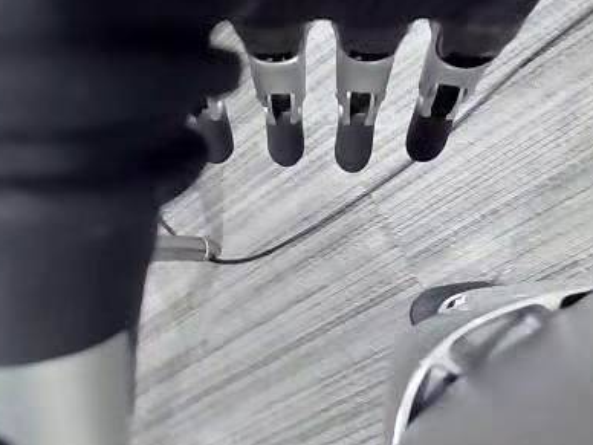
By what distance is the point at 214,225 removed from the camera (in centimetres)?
68.9

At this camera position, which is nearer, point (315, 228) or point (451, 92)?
point (451, 92)

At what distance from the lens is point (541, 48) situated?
0.55 m

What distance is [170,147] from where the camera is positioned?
63 mm

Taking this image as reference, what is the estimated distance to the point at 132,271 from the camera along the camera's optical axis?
6.8 cm

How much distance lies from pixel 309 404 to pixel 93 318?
0.59m

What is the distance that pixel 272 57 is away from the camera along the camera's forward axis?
13.9cm

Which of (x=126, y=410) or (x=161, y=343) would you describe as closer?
(x=126, y=410)

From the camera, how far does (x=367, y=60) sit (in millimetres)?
146

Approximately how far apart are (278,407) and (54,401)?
23.66 inches

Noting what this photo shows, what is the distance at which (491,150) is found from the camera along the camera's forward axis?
0.56 m

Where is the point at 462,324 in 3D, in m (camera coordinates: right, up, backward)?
(0.083, -0.052, -0.232)

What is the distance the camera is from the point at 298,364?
0.61m

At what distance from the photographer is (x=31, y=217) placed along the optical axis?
5.3 centimetres

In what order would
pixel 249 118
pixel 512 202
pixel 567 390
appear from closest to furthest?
pixel 567 390 → pixel 512 202 → pixel 249 118

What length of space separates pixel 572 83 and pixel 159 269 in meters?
0.60

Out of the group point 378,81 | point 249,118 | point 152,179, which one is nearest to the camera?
point 152,179

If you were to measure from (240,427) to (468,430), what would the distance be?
0.53m

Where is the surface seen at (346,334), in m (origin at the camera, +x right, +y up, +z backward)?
(0.065, -0.145, -0.594)

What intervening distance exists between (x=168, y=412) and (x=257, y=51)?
0.68m

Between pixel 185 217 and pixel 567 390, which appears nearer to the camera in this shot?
pixel 567 390

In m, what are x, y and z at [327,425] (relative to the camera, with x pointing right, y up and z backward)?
(0.041, -0.266, -0.590)

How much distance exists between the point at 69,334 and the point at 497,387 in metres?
0.15
